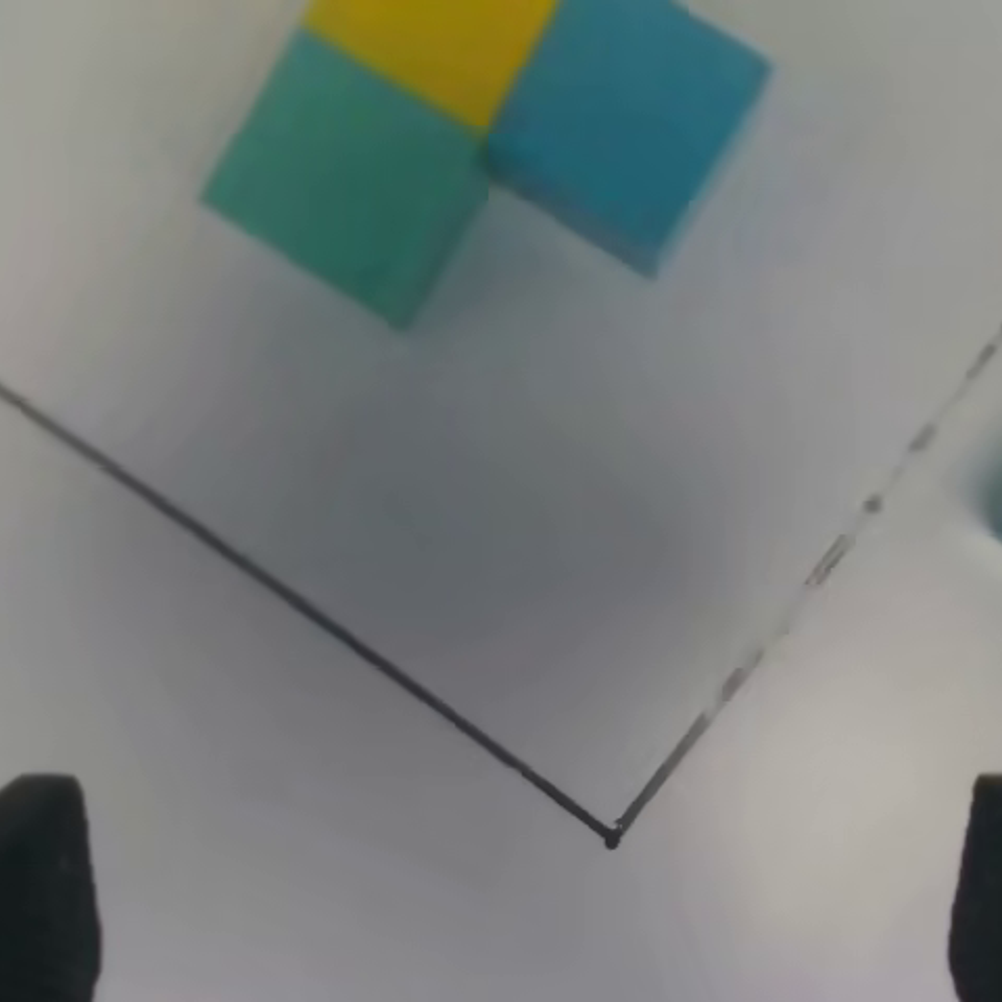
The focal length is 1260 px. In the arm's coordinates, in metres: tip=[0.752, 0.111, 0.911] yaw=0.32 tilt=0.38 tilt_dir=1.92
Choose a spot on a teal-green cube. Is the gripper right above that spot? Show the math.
Teal-green cube: at (347, 172)
Going straight down, the gripper lands at: (520, 624)
Error right in the image ~ -0.031 m
Error up in the image ~ 0.090 m
Image right, in the arm's axes = (cos(yaw), sin(yaw)) = (cos(0.32), sin(0.32)) = (0.949, 0.315)
Image up, in the arm's axes = (-sin(yaw), cos(yaw)) = (-0.315, 0.949)
Move = error right * image right + error up * image up = -0.031 * (0.949, 0.315) + 0.090 * (-0.315, 0.949) = (-0.058, 0.076) m
Goal = tip + move = (0.752, 0.111) + (-0.058, 0.076) = (0.694, 0.187) m
Length of the move = sqrt((-0.058)**2 + 0.076**2) = 0.096 m
Lined up (within 0.02 m)? 0.096 >= 0.02, so no
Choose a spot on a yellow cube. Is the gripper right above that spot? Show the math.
Yellow cube: at (458, 53)
Going straight down, the gripper lands at: (520, 624)
Error right in the image ~ -0.011 m
Error up in the image ~ 0.111 m
Image right, in the arm's axes = (cos(yaw), sin(yaw)) = (cos(0.32), sin(0.32)) = (0.949, 0.315)
Image up, in the arm's axes = (-sin(yaw), cos(yaw)) = (-0.315, 0.949)
Move = error right * image right + error up * image up = -0.011 * (0.949, 0.315) + 0.111 * (-0.315, 0.949) = (-0.045, 0.102) m
Goal = tip + move = (0.752, 0.111) + (-0.045, 0.102) = (0.707, 0.213) m
Length of the move = sqrt((-0.045)**2 + 0.102**2) = 0.111 m
Lined up (within 0.02 m)? 0.111 >= 0.02, so no
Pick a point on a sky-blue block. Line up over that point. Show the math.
Sky-blue block: at (625, 113)
Going straight down, the gripper lands at: (520, 624)
Error right in the image ~ 0.019 m
Error up in the image ~ 0.100 m
Image right, in the arm's axes = (cos(yaw), sin(yaw)) = (cos(0.32), sin(0.32)) = (0.949, 0.315)
Image up, in the arm's axes = (-sin(yaw), cos(yaw)) = (-0.315, 0.949)
Move = error right * image right + error up * image up = 0.019 * (0.949, 0.315) + 0.100 * (-0.315, 0.949) = (-0.013, 0.101) m
Goal = tip + move = (0.752, 0.111) + (-0.013, 0.101) = (0.739, 0.212) m
Length of the move = sqrt((-0.013)**2 + 0.101**2) = 0.102 m
Lined up already (within 0.02 m)? 0.102 >= 0.02, so no
